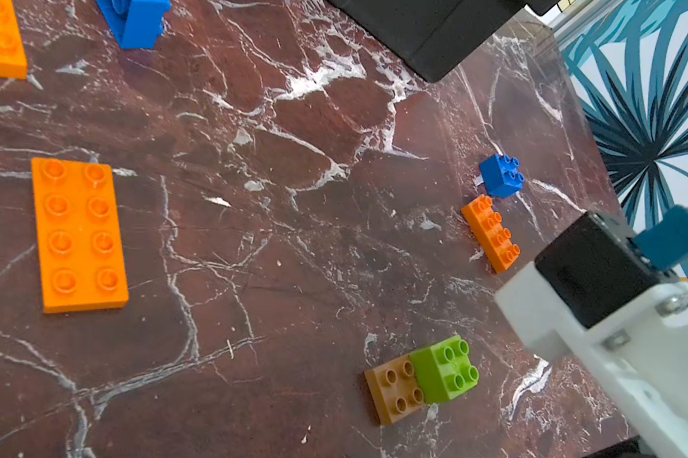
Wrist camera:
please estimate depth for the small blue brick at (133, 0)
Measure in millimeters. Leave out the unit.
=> 210
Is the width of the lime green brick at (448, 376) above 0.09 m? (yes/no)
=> No
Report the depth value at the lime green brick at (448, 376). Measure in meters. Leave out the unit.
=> 0.253
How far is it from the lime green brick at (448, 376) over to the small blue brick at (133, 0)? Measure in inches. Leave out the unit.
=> 10.1
